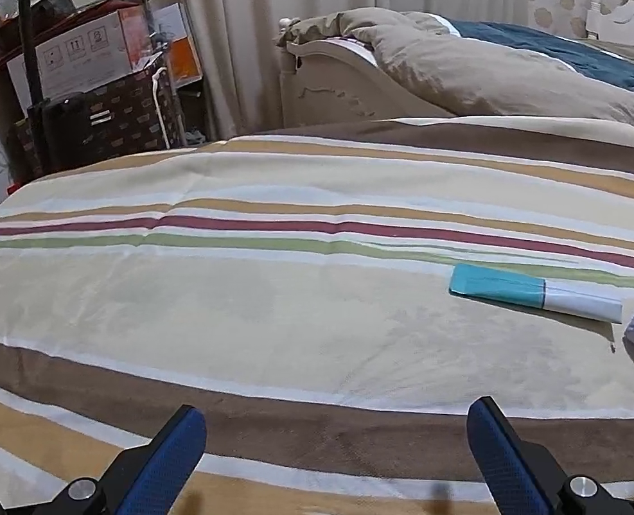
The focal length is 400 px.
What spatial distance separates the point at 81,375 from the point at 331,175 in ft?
0.701

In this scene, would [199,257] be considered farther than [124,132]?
No

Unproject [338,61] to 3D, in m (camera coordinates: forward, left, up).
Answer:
(0.934, -0.052, 0.512)

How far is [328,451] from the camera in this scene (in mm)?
129

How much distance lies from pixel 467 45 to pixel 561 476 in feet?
2.216

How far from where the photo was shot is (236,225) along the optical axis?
0.249 meters

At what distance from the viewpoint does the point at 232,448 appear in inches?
5.17

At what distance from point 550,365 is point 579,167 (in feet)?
0.754

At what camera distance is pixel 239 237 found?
23.8cm

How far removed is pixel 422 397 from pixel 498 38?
3.497 ft

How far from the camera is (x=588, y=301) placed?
0.160 meters

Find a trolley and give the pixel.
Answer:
(29,42)

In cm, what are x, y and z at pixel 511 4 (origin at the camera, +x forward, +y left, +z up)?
(182.6, -114.3, 158.9)

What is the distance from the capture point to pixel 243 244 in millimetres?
232

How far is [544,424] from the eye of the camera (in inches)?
4.99

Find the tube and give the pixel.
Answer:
[536, 296]

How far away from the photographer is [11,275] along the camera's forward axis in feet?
0.768

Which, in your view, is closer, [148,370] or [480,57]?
[148,370]

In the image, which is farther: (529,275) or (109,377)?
(529,275)
